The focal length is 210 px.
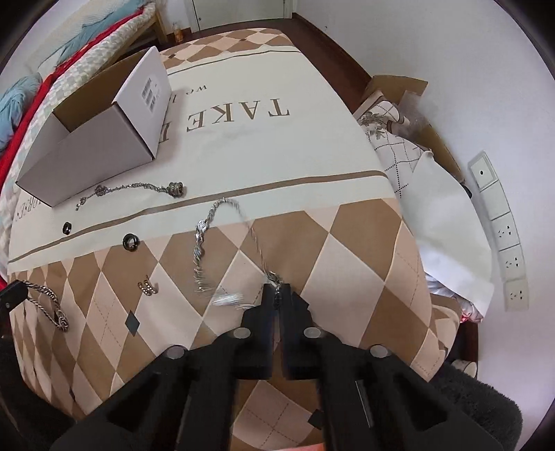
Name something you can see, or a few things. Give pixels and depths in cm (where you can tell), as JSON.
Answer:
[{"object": "gold earring", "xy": [148, 286], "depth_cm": 12.9}, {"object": "charm bracelet", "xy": [176, 189]}, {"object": "thin silver chain", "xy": [208, 222]}]

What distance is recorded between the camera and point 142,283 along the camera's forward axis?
0.424ft

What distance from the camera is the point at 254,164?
15.5 cm

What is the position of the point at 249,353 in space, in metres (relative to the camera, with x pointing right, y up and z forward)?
(-0.010, -0.045, 0.073)

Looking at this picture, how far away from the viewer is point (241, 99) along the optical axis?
0.179 m

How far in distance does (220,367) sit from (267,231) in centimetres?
9.2

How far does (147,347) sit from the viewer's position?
11.6 cm

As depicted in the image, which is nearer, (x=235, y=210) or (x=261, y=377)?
(x=261, y=377)

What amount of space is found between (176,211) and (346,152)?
0.140 metres

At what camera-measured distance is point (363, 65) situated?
75.3cm

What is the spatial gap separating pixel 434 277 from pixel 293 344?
47.7 cm

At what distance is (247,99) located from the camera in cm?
18.0

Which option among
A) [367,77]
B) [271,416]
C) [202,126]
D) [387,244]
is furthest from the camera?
[367,77]

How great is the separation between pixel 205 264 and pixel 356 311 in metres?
0.102

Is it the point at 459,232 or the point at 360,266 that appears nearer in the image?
the point at 360,266

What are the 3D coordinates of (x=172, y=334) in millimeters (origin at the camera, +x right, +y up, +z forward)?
(-68, -65, 120)

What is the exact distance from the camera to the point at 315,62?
0.899 m

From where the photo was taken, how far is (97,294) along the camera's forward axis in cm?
12.6
